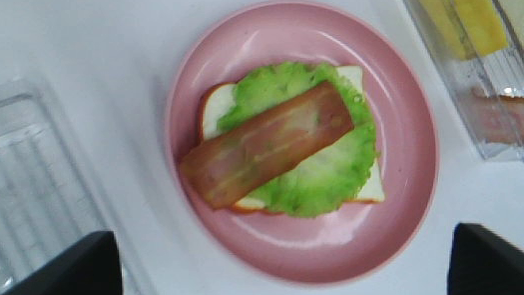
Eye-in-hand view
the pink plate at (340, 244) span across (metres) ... 0.195
